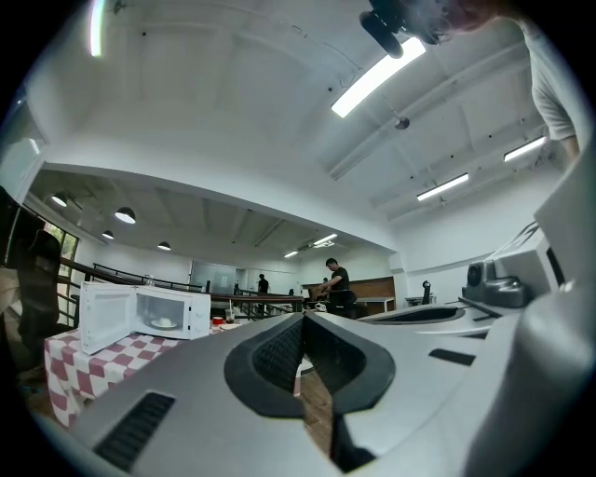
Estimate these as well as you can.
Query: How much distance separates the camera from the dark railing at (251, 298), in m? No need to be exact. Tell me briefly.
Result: It's 1.4 m away.
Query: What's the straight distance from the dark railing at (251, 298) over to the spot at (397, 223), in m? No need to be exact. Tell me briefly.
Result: My estimate is 4.5 m.
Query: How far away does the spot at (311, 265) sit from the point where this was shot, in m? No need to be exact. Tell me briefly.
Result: It's roughly 5.9 m from the lens.
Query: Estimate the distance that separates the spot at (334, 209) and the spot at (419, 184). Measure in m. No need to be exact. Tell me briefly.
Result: Straight line: 2.2 m.
